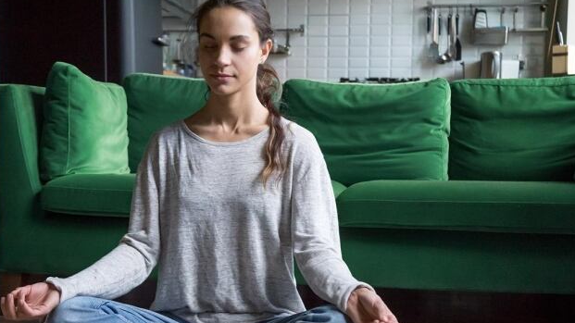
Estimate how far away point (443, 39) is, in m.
6.062
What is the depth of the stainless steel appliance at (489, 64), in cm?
585.2
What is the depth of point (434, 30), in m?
6.094
